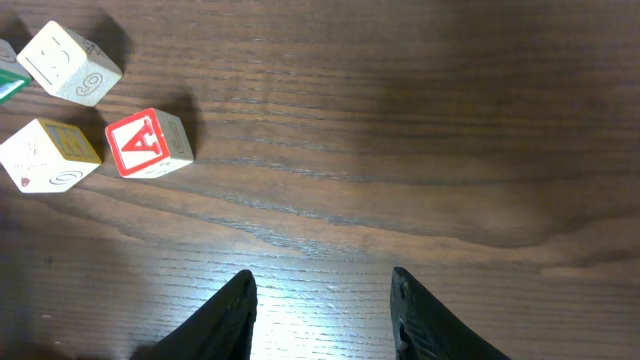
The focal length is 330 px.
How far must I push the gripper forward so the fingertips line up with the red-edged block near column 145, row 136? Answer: roughly 9 centimetres
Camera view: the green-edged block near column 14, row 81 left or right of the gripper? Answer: left
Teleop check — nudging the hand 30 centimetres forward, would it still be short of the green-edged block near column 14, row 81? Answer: no
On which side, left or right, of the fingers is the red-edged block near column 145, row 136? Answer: left
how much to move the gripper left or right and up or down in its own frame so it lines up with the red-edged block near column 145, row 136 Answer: 9 centimetres to the left, then 2 centimetres up
